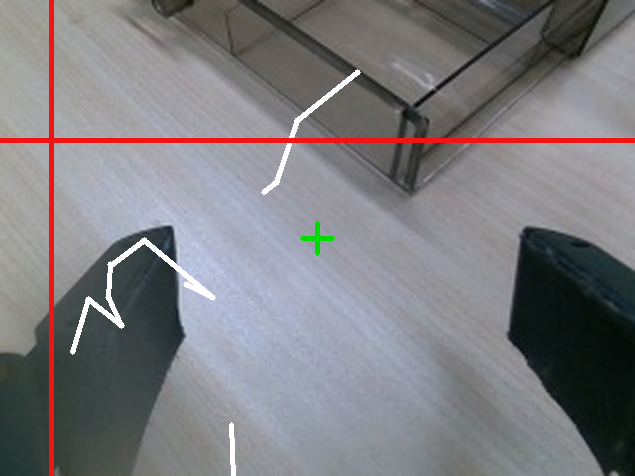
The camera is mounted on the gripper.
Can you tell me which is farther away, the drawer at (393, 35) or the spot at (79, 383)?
The drawer at (393, 35).
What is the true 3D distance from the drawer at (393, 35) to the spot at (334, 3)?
2.6 cm.
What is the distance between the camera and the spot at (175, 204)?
14.3 cm.
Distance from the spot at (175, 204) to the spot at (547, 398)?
10.2 cm.
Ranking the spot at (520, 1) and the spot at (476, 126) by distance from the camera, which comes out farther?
The spot at (520, 1).
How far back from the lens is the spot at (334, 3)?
19.1 cm.
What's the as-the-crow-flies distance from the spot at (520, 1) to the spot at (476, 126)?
6.6 cm.
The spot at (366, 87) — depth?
12.8 cm.
